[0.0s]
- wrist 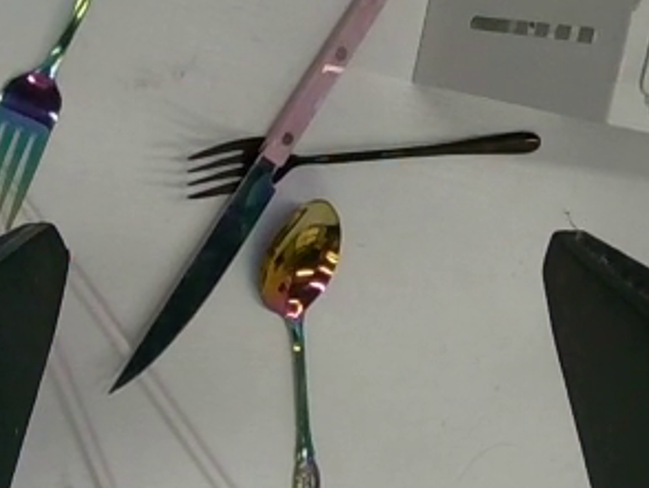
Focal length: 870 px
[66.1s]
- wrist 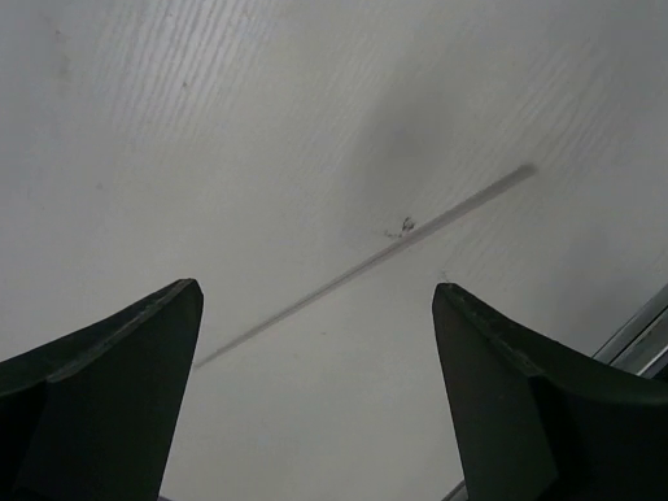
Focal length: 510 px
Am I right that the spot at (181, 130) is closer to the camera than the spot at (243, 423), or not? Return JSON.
{"answer": true}

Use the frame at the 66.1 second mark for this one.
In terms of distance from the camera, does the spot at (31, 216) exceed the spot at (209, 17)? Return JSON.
{"answer": true}

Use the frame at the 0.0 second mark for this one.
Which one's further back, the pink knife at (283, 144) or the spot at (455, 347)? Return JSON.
{"answer": "spot at (455, 347)"}

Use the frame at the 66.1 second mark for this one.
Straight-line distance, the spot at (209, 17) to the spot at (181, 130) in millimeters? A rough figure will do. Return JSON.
{"answer_mm": 56}

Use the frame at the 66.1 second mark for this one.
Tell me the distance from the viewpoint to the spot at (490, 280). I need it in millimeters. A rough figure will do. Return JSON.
{"answer_mm": 277}

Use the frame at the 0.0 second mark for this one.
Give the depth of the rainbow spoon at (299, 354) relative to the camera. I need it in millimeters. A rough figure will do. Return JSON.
{"answer_mm": 428}

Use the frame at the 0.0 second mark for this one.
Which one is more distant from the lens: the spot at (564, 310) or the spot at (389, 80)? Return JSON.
{"answer": "spot at (389, 80)"}

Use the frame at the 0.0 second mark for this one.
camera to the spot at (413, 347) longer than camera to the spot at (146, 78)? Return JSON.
{"answer": true}

